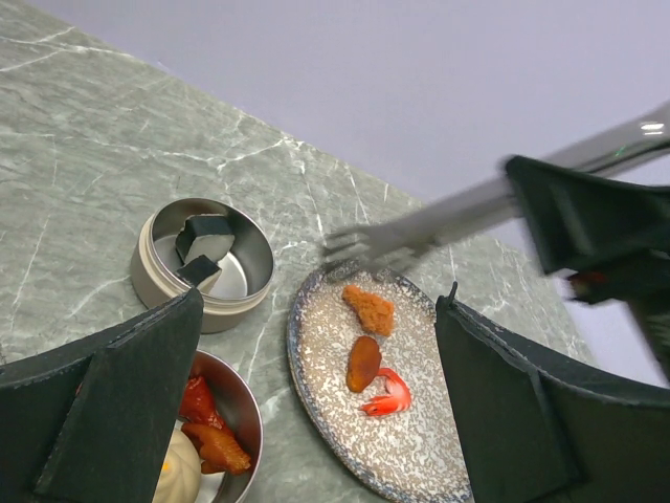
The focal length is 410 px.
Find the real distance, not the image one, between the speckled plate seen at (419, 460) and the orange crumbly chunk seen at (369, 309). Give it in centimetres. 15.5cm
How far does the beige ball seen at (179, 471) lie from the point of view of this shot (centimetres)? 23.8cm
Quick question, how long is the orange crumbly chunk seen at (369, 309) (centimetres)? 6.0cm
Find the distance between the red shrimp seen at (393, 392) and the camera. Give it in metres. 0.411m
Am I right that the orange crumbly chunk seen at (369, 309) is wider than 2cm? yep
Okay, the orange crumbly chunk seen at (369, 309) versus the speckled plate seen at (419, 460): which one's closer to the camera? the speckled plate
